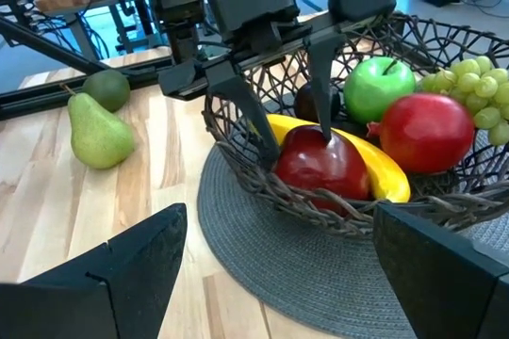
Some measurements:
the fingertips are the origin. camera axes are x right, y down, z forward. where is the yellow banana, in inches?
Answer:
[3.7, -0.6, 5.9]
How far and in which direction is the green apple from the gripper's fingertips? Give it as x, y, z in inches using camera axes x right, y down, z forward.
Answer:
[4.8, -4.3, 8.8]
